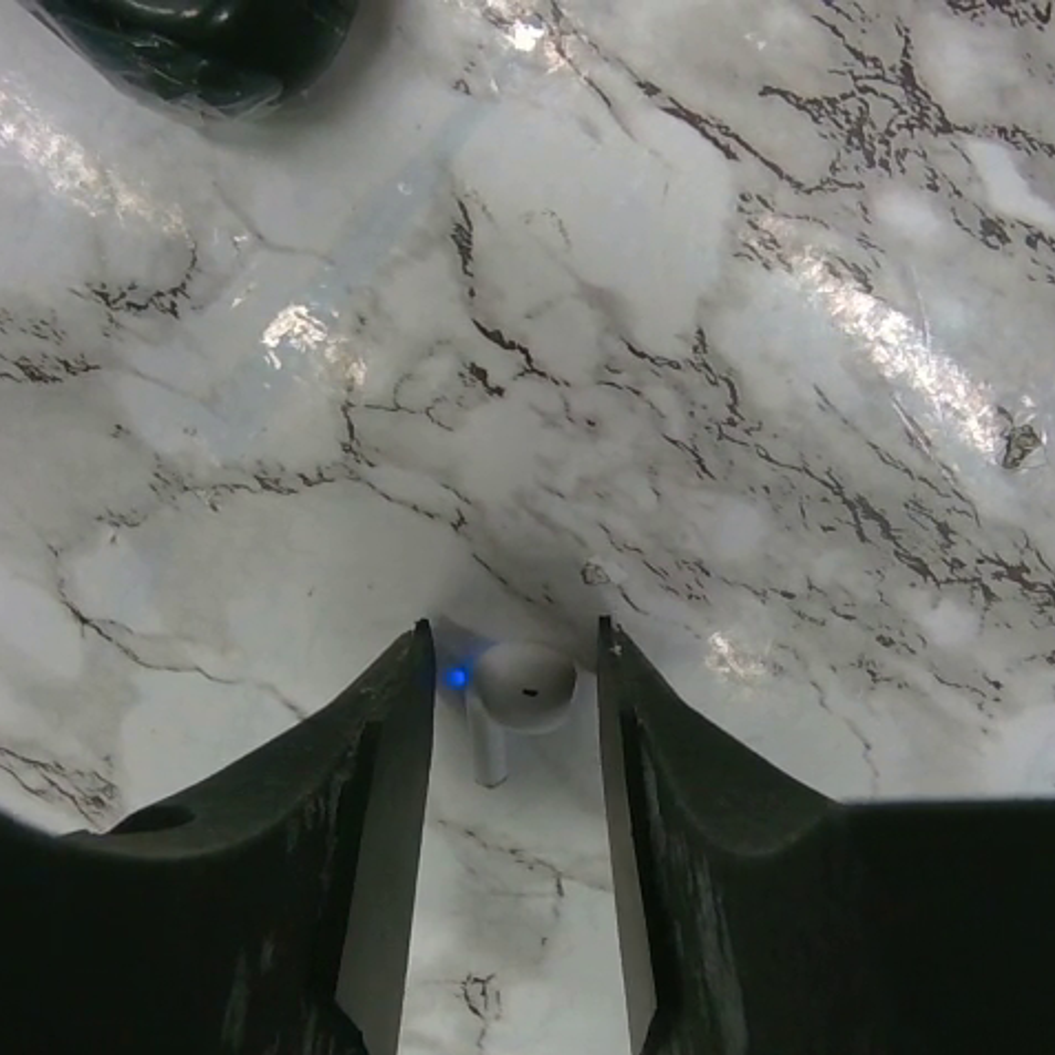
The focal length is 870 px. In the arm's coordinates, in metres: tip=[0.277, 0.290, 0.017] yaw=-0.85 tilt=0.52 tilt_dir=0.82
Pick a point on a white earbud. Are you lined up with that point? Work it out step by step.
White earbud: pixel (523, 680)
Going straight down, the gripper lands at: (516, 641)
Offset right in the image ≈ 0.000 m
Offset up in the image ≈ -0.007 m
Image right, in the arm's axes = (cos(yaw), sin(yaw)) = (cos(-0.85), sin(-0.85)) = (0.660, -0.751)
Image up, in the arm's axes = (-sin(yaw), cos(yaw)) = (0.751, 0.660)
Move = offset right × image right + offset up × image up = 0.000 × (0.660, -0.751) + (-0.007) × (0.751, 0.660) = (-0.005, -0.005) m
Target = tip + move = (0.277, 0.290) + (-0.005, -0.005) = (0.272, 0.285) m
Length of the move = √((-0.005)² + (-0.005)²) = 0.007 m
Lined up (within 0.02 m)? 0.007 < 0.02, so yes
